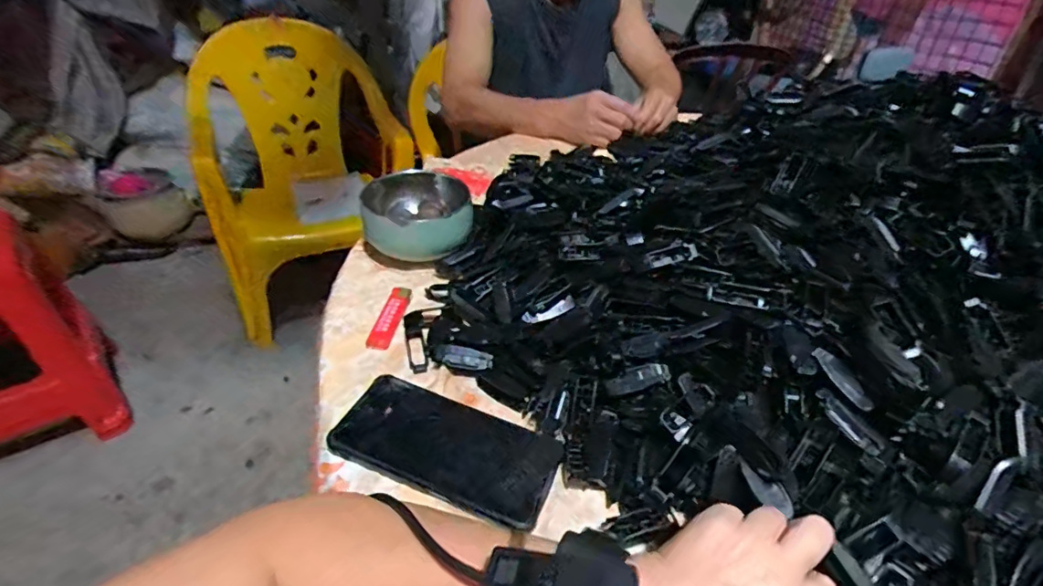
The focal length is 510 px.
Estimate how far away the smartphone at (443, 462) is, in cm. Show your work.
Edge pixels: (347, 411), (550, 490)
True size across the view ≈ 16.4 cm
Size in pixels = √((550 - 347)² + (490 - 411)²) = 218 px
Depth = focal length · true size / size in pixels = 510 · 16.4 / 218 = 38.4 cm
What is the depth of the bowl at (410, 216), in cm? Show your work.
Edge pixels: (360, 214), (474, 214)
True size across the view ≈ 12.9 cm
Size in pixels = 474 - 360 = 114 px
Depth = focal length · true size / size in pixels = 510 · 12.9 / 114 = 57.7 cm
